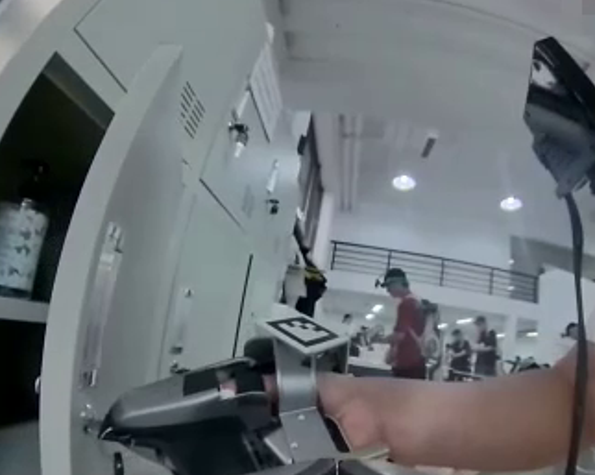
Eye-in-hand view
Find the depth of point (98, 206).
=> 0.286 m
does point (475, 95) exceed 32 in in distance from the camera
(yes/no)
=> yes
